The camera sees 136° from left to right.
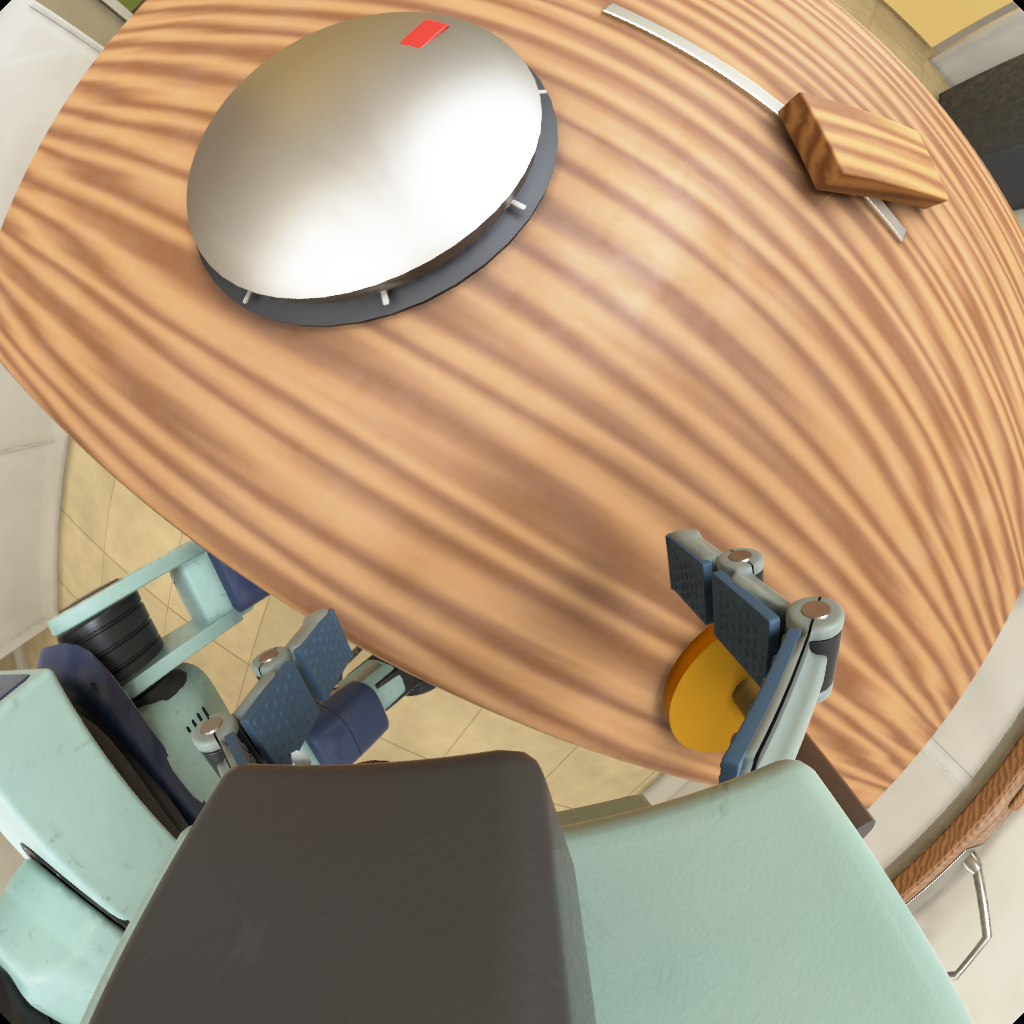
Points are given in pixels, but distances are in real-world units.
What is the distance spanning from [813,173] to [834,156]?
0.022 metres

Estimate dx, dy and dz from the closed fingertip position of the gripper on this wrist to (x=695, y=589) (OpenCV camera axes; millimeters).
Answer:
(69, -9, -28)

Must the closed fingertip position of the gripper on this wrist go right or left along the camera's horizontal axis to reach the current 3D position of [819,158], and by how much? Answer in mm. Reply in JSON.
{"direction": "right", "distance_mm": 179}

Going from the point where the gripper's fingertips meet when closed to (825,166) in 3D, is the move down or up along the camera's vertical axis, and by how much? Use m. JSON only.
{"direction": "up", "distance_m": 0.230}

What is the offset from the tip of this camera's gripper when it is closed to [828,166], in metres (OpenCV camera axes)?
(0.181, -0.229, -0.030)

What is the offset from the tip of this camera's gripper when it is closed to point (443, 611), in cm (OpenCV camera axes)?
(-3.2, 1.7, 5.6)

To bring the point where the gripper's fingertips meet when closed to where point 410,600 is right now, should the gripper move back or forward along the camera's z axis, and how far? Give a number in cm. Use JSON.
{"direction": "forward", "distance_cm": 5.4}

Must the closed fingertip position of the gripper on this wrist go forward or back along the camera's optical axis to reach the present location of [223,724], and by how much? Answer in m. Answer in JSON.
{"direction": "back", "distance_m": 0.074}

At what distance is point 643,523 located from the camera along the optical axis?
0.215 m

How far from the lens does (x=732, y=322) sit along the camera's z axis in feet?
0.620

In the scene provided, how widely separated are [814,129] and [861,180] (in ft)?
0.130

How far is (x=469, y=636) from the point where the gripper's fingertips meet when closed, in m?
0.071

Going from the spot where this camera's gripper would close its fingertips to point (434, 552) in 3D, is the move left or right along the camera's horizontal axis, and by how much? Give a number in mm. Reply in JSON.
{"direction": "left", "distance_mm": 35}

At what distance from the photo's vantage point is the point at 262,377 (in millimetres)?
190

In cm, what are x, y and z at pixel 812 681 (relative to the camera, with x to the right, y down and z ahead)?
(6.7, 3.8, 7.5)

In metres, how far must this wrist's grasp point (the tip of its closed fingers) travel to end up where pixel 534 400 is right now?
0.094

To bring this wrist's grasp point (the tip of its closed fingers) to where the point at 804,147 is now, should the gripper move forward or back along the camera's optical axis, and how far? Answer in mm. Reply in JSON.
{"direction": "back", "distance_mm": 23}

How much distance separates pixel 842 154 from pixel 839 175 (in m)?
0.016

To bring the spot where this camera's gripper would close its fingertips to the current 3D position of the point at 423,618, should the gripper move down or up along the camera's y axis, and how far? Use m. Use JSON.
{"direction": "down", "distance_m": 0.022}

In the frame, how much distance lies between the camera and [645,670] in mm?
238
